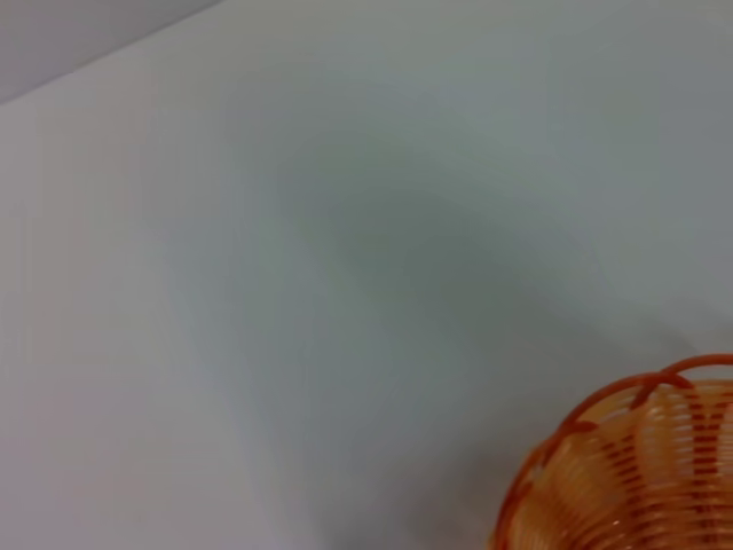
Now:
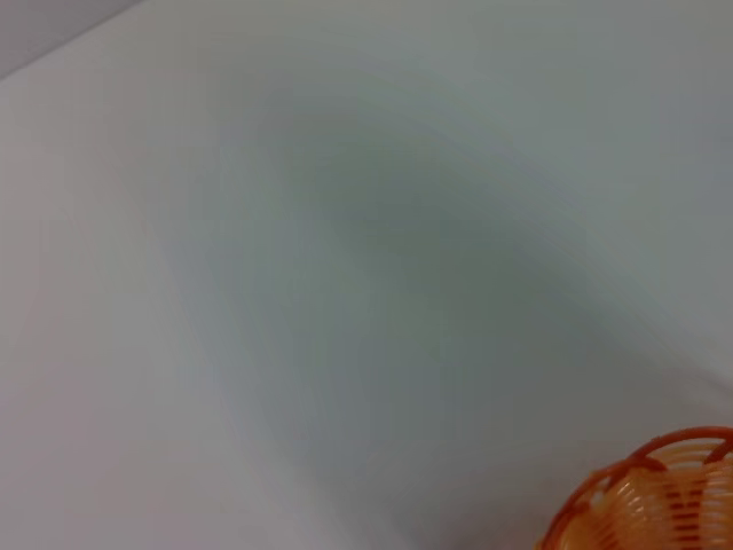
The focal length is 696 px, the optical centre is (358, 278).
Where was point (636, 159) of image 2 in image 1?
[699, 175]
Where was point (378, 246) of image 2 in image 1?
[450, 237]
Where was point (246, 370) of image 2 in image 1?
[323, 342]
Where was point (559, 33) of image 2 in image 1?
[624, 54]
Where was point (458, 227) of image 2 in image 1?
[527, 225]
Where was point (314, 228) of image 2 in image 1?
[389, 216]
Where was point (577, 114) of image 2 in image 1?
[642, 129]
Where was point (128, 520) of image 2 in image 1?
[210, 473]
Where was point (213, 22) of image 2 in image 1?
[297, 23]
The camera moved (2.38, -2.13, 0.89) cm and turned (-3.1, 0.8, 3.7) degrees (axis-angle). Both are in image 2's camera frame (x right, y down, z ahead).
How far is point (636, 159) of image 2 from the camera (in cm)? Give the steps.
Match in image 1: (699, 175)
Lens distortion: small
Corrected for the turn = (699, 175) rotated by (3.1, -0.8, -3.7) degrees = (682, 115)
Disparity in x = 682 - 636 = 46 px
Pixels from centre = 682 - 358 = 324 px
Depth = (focal length * move right - pixels from centre * move ahead) / disparity = (696 * 2.38 - 324 * 0.89) / 46 = (1656.48 - 288.36) / 46 = 1368.12 / 46 = 29.7 cm
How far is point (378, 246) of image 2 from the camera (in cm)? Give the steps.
Match in image 1: (450, 237)
Lens distortion: small
Corrected for the turn = (450, 237) rotated by (3.1, -0.8, -3.7) degrees = (436, 194)
Disparity in x = 436 - 378 = 58 px
Pixels from centre = 436 - 358 = 78 px
Depth = (focal length * move right - pixels from centre * move ahead) / disparity = (696 * 2.38 - 78 * 0.89) / 58 = (1656.48 - 69.42) / 58 = 1587.06 / 58 = 27.4 cm
